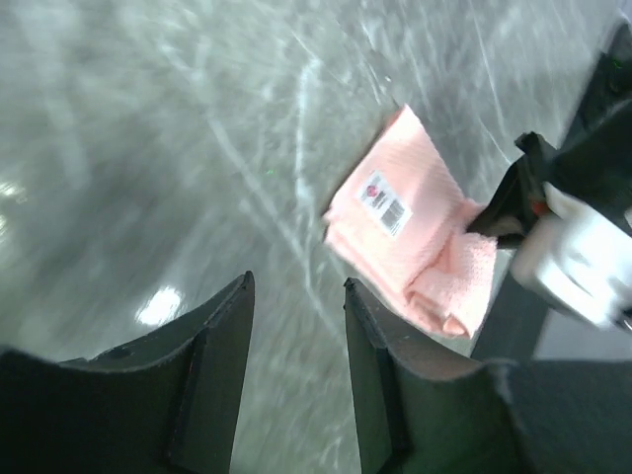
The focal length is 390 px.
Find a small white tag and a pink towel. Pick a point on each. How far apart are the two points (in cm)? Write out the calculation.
Small white tag: at (376, 195), depth ≈ 30.5 cm
Pink towel: at (398, 217), depth ≈ 32.1 cm
Difference in the image plane ≈ 2.7 cm
Depth difference = 32.1 - 30.5 = 1.6 cm
Distance = sqrt(difference in the image plane^2 + depth difference^2) = sqrt(2.7^2 + 1.6^2) = 3.1 cm
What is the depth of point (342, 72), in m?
0.278
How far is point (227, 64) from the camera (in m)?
0.228
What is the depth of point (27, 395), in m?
0.038
